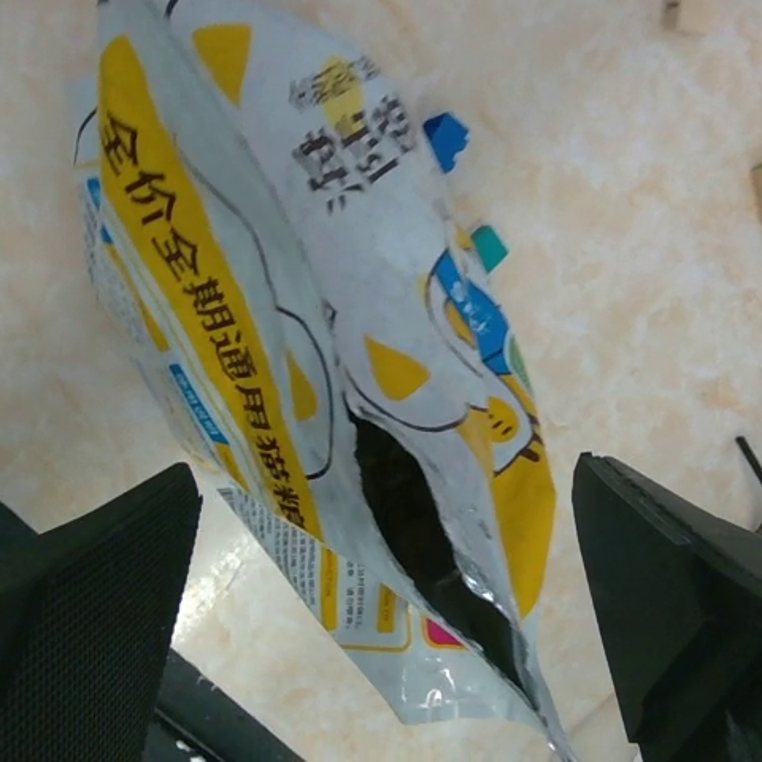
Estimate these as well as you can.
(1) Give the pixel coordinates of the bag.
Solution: (264, 286)
